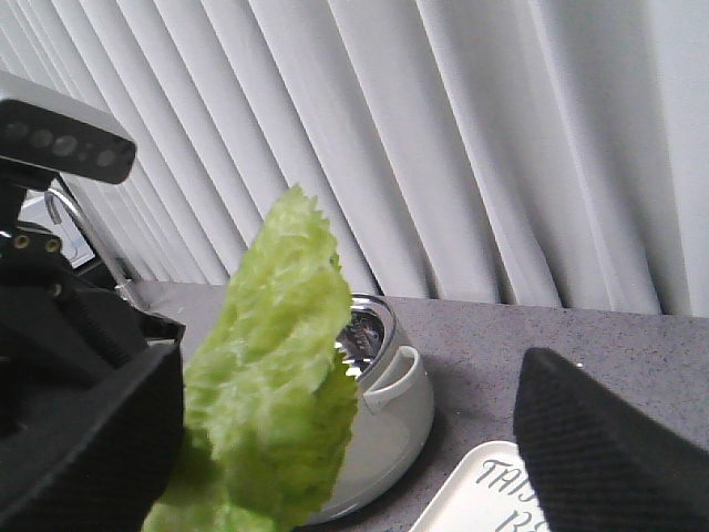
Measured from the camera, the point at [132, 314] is 21 cm away.
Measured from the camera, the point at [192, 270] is 130 cm away.
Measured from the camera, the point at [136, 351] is 19 cm away.
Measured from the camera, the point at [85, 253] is 144 cm away.
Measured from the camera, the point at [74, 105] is 22 cm away.
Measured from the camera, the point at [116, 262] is 151 cm away.
